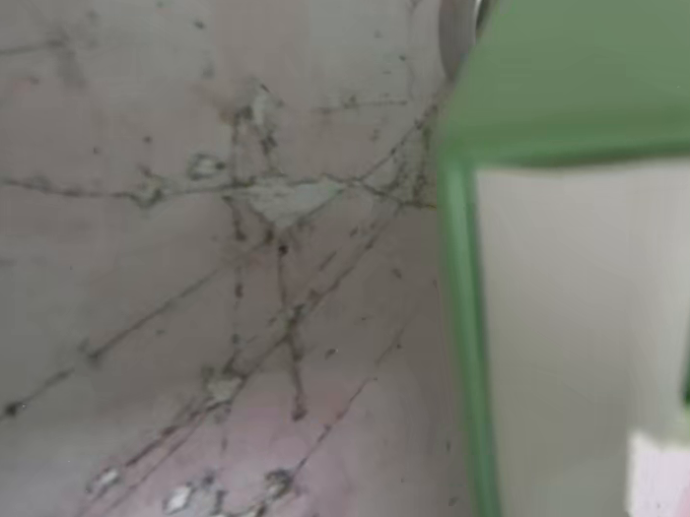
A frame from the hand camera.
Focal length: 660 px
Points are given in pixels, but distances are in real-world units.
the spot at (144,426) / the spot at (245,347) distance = 1.7 cm
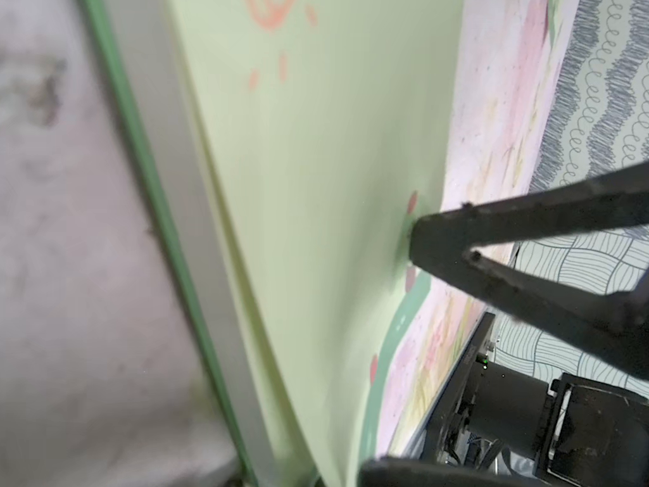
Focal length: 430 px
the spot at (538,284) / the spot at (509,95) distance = 17.0 cm
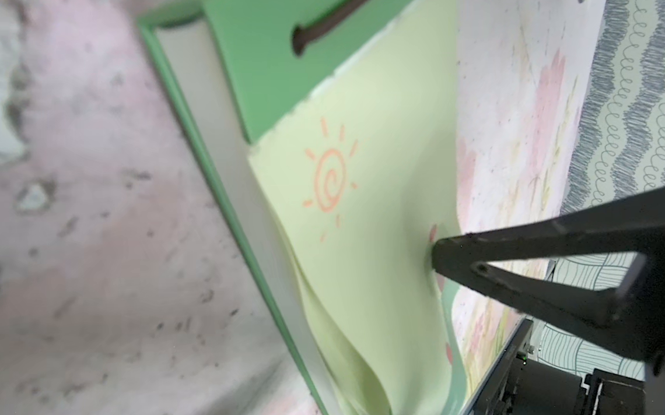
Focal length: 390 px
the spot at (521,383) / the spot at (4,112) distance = 44.8 cm
